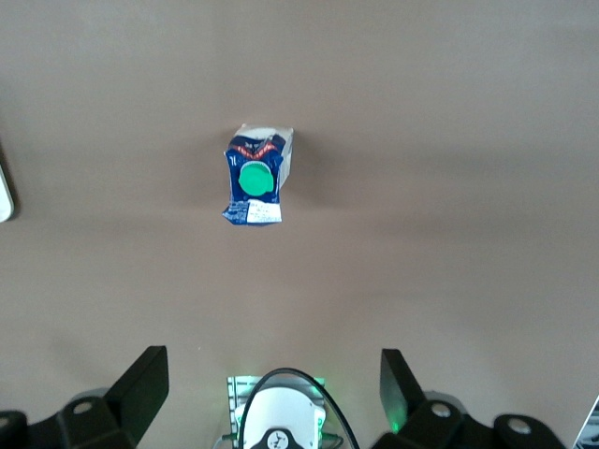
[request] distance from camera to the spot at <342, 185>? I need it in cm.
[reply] about 56.6 cm
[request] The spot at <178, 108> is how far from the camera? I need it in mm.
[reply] about 518 mm
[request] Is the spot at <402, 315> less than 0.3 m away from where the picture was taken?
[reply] nope
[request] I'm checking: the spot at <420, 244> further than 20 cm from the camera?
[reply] yep
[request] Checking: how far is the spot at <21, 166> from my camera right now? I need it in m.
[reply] about 0.552 m
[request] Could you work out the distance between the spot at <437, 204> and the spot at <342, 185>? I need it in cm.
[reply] about 15.7 cm
